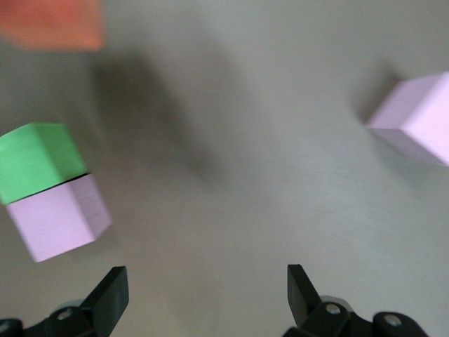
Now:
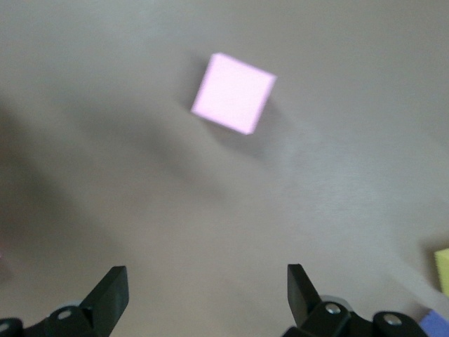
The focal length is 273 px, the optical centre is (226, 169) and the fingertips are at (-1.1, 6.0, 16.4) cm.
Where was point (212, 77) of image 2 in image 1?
[438, 98]
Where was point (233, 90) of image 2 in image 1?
out of view
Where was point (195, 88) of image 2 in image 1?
[377, 98]
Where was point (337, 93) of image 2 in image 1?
out of view
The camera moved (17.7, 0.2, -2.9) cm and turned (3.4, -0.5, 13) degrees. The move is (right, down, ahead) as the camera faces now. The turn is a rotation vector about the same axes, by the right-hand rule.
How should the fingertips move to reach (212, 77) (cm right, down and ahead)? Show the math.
Match in image 1: (438, 98)
Lens distortion: small
Without the rotation = (438, 98) rotated by (-3.4, 0.5, -13) degrees = (418, 69)
Shift in x = 418 − 212 = 206 px
Pixels from centre = 418 − 226 = 192 px
Depth = (focal length × move right − pixels from centre × move ahead) / shift = (273 × 17.7 − 192 × (-2.9)) / 206 = (4832.1 − (-556.8)) / 206 = 5388.9 / 206 = 26.2 cm
Right of the camera = (x − centre x) × depth / focal length = (212 − 226) × 26.2 / 273 = -1.3 cm
Down from the camera = (y − centre y) × depth / focal length = (77 − 169) × 26.2 / 273 = -8.8 cm
Offset = (right, down, depth) − fingertips = (-1.3, -8.8, 26.2) − (-1.1, 6.0, 16.4) = (-0.2, -14.8, 9.8) cm
Would the fingertips close on that exact spot? no
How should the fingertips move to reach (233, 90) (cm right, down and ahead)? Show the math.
Match in image 1: out of view, so can't triangulate
Estimated depth ≈ 25.9 cm
Right of the camera = (x − centre x) × depth / focal length = (233 − 226) × 25.9 / 273 = 0.7 cm
Down from the camera = (y − centre y) × depth / focal length = (90 − 169) × 25.9 / 273 = -7.5 cm
Offset = (right, down, depth) − fingertips = (0.7, -7.5, 25.9) − (-1.1, 6.0, 16.4) = (1.8, -13.5, 9.5) cm
Would the fingertips close on that exact spot? no
